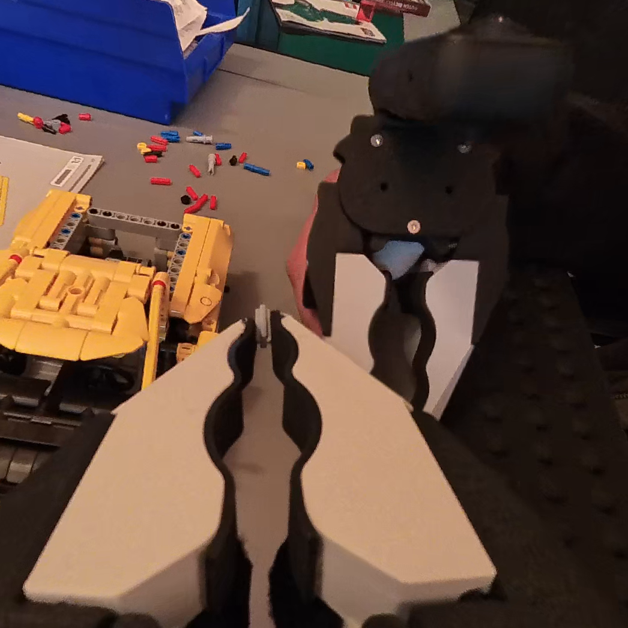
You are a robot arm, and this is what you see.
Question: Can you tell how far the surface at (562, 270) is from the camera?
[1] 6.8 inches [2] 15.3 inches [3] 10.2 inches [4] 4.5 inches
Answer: [2]

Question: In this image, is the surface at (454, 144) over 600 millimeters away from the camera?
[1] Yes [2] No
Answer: [2]

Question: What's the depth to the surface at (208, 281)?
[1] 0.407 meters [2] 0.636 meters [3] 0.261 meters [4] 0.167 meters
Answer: [3]

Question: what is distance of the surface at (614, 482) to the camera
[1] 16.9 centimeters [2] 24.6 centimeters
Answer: [2]

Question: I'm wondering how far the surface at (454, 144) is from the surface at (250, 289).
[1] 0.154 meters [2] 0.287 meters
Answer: [1]

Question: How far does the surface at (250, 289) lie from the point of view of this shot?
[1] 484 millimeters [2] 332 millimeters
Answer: [2]

